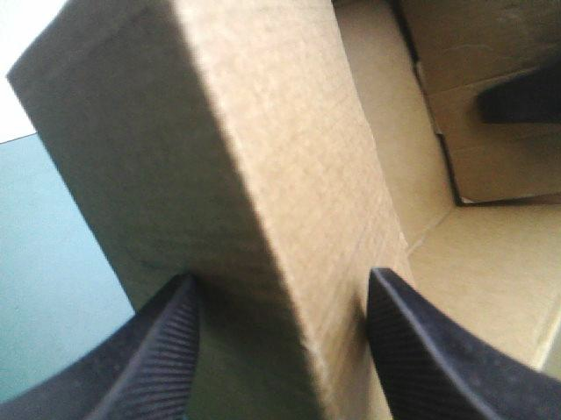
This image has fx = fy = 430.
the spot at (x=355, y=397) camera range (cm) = 11.6
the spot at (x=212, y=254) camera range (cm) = 10.8
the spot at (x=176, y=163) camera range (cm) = 9.9
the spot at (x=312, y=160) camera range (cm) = 11.8
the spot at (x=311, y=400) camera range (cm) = 10.8
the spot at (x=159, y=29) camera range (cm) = 8.2
